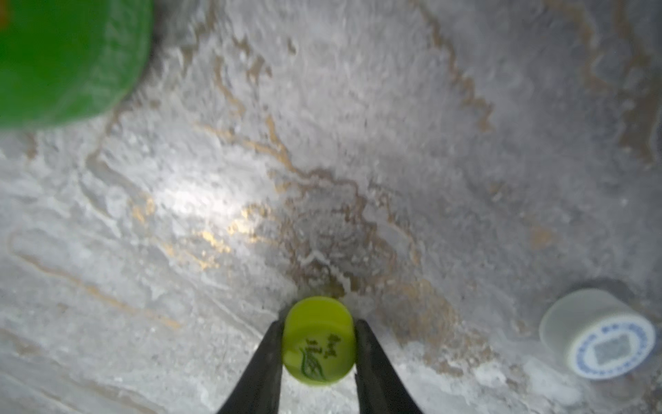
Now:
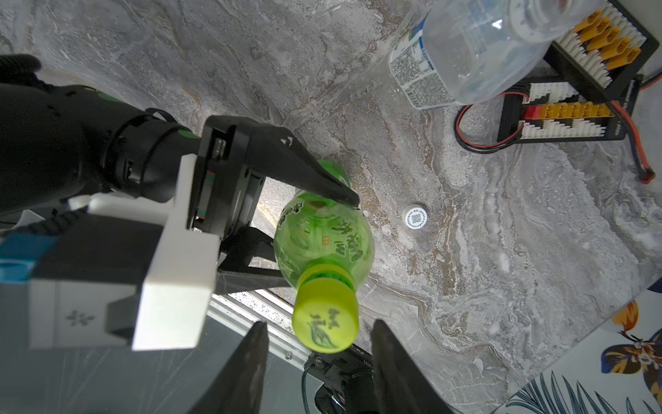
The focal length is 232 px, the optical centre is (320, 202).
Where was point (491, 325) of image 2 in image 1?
out of view
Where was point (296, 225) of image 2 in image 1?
moved
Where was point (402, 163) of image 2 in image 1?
[527, 161]
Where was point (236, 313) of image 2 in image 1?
out of view
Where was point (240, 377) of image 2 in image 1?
on the gripper
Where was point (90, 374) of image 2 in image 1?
out of view
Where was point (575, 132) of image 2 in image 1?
out of view
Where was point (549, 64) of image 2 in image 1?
out of view
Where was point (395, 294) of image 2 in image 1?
out of view
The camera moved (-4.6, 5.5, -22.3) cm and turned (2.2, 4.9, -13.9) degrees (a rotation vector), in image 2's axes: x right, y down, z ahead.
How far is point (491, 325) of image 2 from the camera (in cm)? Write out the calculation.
Same point in image 1: out of view, so can't triangulate
Depth ≈ 37.6 cm
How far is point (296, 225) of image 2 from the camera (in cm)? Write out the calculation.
Same point in image 1: it moved, so can't triangulate
Depth ≈ 13.7 cm
